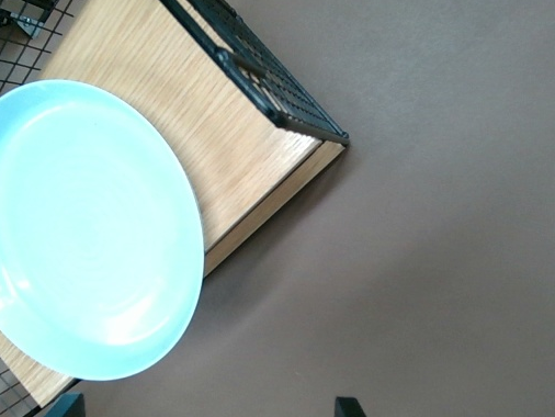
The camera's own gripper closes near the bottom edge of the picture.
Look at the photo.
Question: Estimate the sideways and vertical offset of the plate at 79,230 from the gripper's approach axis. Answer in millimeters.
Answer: You'd move 95 millimeters to the left and 60 millimeters up.

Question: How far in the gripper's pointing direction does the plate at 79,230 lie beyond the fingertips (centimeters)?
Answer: Approx. 12.4 centimeters.

